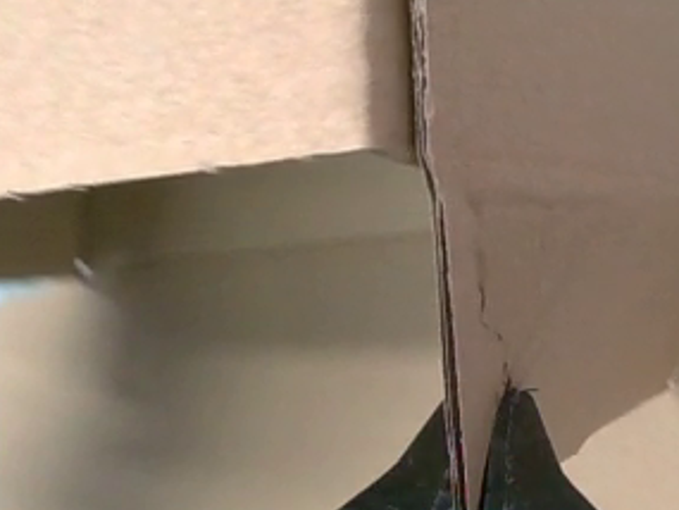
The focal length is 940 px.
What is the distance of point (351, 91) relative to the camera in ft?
0.351

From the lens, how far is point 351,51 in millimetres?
108

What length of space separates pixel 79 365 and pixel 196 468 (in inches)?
2.62

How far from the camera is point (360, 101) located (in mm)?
106

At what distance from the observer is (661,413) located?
27.0 cm

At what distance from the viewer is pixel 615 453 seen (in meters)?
0.276

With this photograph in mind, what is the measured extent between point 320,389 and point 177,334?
0.211 feet

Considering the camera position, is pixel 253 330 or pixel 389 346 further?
pixel 253 330

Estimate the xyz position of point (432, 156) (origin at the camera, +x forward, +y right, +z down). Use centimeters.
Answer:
(11.0, 1.1, -1.1)

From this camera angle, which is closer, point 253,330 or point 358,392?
point 358,392

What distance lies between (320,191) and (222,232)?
0.142 ft

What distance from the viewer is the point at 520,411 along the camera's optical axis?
0.128 meters

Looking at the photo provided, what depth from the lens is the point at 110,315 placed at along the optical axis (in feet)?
1.240

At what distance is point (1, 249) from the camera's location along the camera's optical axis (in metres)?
0.357

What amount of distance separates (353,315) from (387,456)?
1.91 inches

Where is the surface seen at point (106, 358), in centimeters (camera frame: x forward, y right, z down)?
(37.8, -8.7, 4.0)

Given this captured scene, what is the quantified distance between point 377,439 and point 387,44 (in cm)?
22.3

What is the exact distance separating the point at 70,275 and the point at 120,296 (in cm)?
2.3

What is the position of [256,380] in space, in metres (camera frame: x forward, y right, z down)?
(0.342, -0.028, 0.045)

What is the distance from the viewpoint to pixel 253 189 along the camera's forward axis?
34.6cm
